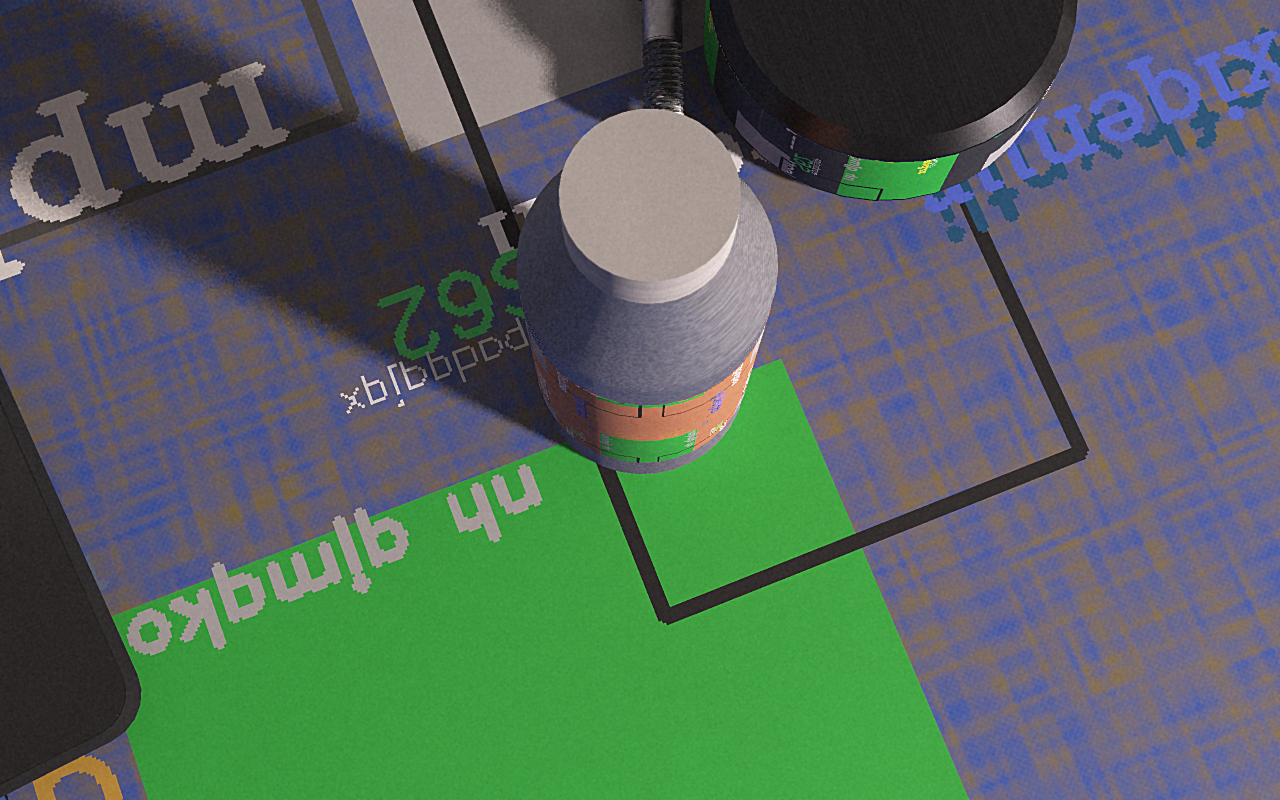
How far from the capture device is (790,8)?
381 millimetres

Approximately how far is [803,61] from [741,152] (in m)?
0.038

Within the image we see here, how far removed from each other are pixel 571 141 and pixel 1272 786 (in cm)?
22.1

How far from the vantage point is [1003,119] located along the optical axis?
0.378 meters

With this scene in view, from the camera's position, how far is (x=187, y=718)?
1.244 feet

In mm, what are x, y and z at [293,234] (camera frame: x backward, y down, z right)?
(-404, -40, -83)

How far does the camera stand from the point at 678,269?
273 millimetres

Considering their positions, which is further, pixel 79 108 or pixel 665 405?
pixel 79 108

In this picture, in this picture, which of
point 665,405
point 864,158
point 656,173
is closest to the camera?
point 656,173

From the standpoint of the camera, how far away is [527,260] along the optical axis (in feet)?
1.010

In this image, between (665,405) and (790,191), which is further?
(790,191)

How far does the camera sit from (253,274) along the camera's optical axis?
0.402 m

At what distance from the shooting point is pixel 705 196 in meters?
0.276

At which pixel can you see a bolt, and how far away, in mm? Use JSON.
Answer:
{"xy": [662, 55], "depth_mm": 401}

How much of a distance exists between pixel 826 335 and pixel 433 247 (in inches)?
3.80

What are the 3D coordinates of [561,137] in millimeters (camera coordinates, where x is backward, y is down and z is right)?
(-410, -64, -19)

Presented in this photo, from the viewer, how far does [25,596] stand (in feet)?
1.236

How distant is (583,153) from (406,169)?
0.459 ft
